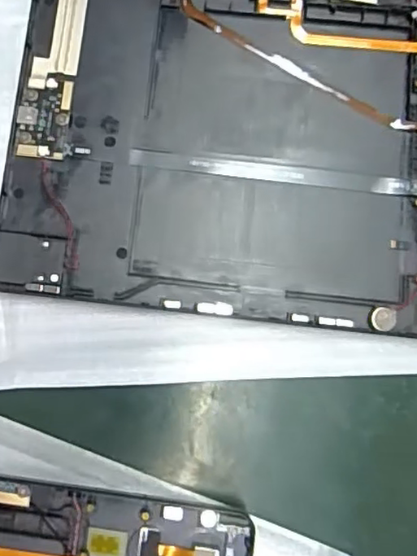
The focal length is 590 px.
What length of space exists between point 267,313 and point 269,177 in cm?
5.9

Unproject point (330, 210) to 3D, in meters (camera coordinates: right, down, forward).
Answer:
(0.051, -0.029, 0.257)

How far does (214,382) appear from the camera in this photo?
0.245 metres

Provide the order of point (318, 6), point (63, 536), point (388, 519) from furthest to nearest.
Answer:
1. point (318, 6)
2. point (388, 519)
3. point (63, 536)

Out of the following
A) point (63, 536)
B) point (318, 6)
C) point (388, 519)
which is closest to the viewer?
point (63, 536)

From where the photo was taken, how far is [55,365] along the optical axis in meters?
0.234

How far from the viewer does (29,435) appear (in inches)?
9.32

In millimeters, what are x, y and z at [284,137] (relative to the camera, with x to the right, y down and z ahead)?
(32, -62, 261)

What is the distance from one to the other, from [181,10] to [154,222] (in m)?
0.100

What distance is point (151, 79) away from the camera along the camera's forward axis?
0.850 ft

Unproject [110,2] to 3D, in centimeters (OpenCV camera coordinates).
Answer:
(-4.5, -12.7, 26.4)

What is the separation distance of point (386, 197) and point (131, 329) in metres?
0.121

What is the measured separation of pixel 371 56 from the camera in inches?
10.63

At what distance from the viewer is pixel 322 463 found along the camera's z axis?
0.806 feet

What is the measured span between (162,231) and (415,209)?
107mm

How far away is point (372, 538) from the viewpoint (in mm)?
241

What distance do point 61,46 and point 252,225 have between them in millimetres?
117

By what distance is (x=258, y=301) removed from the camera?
249 mm

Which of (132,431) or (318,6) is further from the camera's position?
(318,6)

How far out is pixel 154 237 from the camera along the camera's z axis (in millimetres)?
249

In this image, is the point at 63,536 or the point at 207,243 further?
the point at 207,243

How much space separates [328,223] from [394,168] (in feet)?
0.123
